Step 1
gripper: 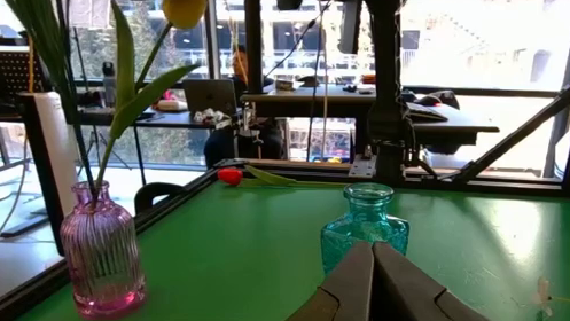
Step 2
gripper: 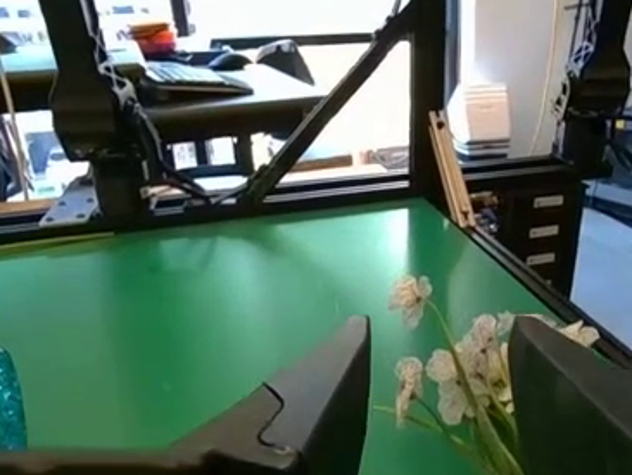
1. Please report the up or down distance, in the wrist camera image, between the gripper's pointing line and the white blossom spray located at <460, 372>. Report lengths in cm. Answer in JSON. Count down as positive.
{"down_cm": 12.1}
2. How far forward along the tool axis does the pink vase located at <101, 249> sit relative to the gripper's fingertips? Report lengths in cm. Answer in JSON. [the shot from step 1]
{"value_cm": 20.8}
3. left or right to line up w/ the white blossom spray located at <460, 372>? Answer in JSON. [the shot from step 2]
{"value": "right"}
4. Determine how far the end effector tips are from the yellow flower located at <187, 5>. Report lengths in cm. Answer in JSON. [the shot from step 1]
{"value_cm": 35.5}
